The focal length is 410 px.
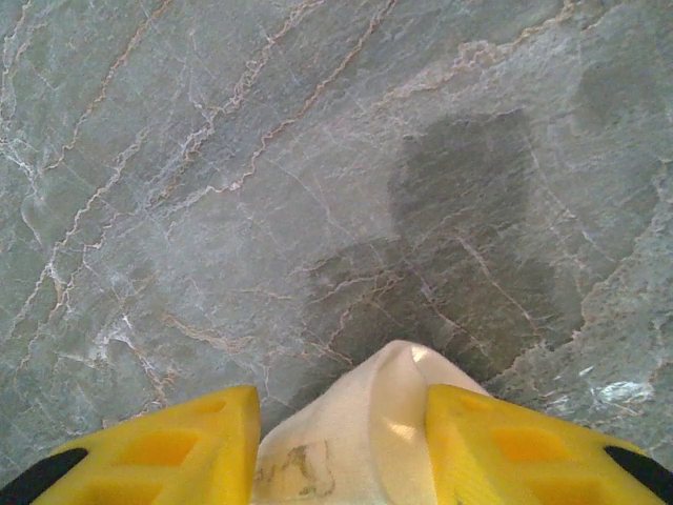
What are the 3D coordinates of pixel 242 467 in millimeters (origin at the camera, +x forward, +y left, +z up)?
(79, 19, -42)

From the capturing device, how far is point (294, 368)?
0.387 feet

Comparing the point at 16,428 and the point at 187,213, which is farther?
the point at 16,428

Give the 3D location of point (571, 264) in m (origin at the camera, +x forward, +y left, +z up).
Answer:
(0.093, -0.053, -0.004)

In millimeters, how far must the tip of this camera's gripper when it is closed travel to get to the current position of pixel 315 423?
8

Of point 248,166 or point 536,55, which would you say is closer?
point 536,55

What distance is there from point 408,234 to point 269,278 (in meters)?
0.04

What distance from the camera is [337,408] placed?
9.1 cm

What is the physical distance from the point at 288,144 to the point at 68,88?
7.2 cm

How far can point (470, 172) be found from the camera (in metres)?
0.10

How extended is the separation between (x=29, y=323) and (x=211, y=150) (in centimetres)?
9.7

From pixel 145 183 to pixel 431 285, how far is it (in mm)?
86

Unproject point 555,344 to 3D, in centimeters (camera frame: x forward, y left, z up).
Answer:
(9.7, -5.1, -2.3)

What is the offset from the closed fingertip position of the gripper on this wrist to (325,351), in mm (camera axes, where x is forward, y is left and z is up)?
(21, 5, 7)

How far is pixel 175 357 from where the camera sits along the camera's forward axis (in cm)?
12.9

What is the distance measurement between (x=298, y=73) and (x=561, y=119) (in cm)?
6.2

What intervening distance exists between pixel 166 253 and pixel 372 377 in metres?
0.07

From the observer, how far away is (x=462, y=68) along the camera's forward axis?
0.300 feet

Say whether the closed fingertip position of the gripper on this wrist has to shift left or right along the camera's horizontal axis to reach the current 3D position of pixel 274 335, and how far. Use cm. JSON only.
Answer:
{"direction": "left", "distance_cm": 1.9}

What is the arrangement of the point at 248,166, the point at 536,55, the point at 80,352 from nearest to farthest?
1. the point at 536,55
2. the point at 248,166
3. the point at 80,352

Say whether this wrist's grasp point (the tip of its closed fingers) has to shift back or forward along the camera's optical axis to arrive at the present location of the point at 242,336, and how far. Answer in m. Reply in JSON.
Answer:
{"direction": "forward", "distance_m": 0.027}

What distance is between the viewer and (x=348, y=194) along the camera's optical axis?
104 mm

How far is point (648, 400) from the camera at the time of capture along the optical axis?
9.4cm

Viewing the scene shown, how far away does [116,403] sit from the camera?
140 millimetres

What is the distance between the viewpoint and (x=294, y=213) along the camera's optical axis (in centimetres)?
10.9

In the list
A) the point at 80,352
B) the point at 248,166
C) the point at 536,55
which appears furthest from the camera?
the point at 80,352
